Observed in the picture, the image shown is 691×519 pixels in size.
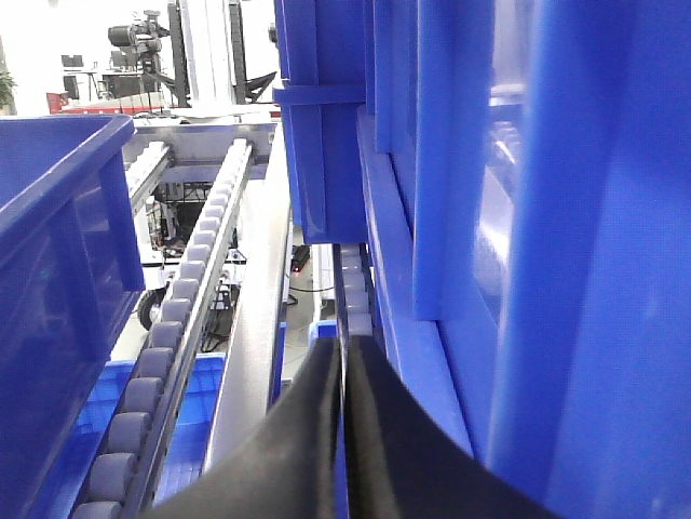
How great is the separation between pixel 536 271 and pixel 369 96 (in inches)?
15.86

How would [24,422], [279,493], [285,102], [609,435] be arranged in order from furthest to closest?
[285,102] → [24,422] → [609,435] → [279,493]

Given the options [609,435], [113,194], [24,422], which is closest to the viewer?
[609,435]

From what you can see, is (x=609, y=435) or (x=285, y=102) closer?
(x=609, y=435)

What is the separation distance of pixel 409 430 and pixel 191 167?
1020 mm

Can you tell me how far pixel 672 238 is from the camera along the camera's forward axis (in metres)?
0.09

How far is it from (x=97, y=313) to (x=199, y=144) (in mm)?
681

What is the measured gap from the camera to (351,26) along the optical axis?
50.4cm

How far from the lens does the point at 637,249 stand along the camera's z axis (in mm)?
97

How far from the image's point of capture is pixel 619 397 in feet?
0.35

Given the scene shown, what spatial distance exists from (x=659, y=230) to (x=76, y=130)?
0.49 metres

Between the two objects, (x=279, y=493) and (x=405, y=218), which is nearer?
(x=279, y=493)

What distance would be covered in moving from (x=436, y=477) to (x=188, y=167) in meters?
1.03

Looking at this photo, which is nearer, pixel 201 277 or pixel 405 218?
pixel 405 218

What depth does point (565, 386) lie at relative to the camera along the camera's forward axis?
4.48 inches

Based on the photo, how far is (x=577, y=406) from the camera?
4.46 inches

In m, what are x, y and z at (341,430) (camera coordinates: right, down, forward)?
(-0.001, 0.043, 0.121)

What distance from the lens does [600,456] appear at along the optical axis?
0.11 m

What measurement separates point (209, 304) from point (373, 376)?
1.582 feet

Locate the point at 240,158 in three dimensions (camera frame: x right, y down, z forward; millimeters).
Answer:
(-178, -142, 914)

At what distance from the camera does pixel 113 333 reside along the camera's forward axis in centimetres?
44.8

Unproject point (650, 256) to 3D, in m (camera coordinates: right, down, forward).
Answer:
(0.054, 0.003, 0.095)

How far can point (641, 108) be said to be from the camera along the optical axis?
0.309ft
